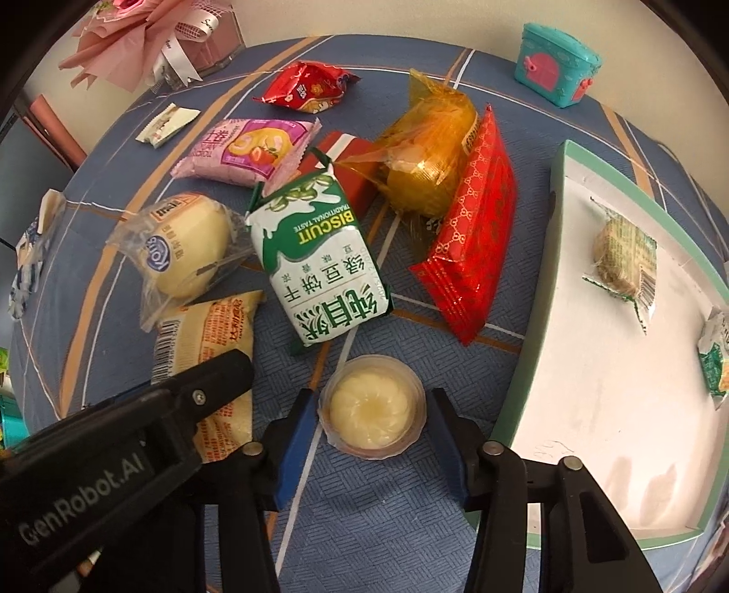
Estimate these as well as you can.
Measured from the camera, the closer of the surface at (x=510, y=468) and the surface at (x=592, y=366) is the surface at (x=510, y=468).
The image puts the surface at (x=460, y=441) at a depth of 0.079 metres.
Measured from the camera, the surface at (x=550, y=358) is 0.118 metres away.
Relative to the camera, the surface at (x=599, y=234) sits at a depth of 0.121 metres.
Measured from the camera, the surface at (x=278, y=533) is 0.106 metres away.
